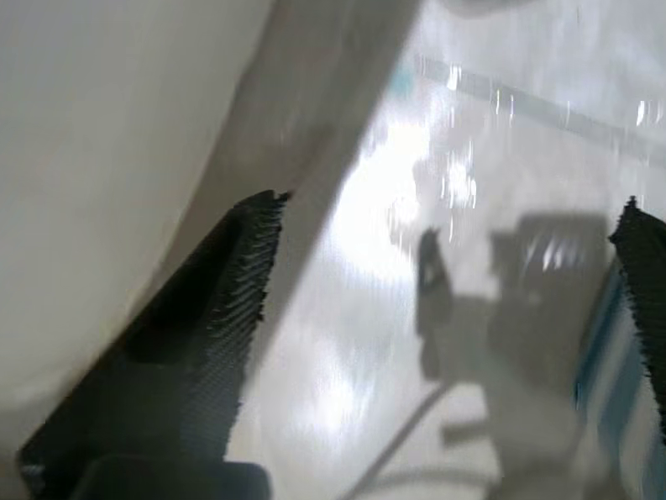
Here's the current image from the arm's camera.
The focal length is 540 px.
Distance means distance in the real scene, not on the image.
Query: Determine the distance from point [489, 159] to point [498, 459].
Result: Roughly 18.2 cm
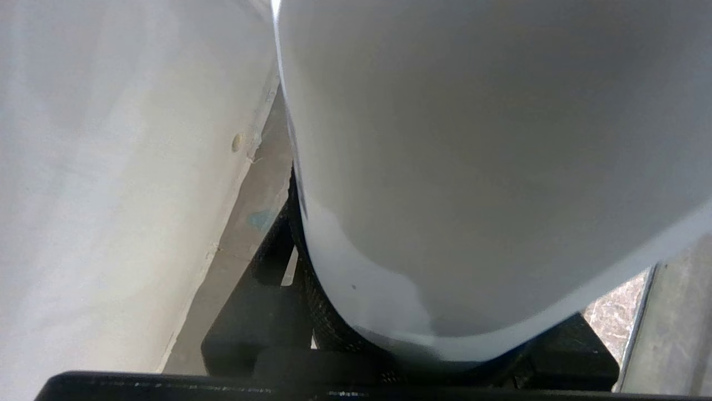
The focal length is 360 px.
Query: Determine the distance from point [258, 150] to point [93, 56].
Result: Roughly 18.4 cm
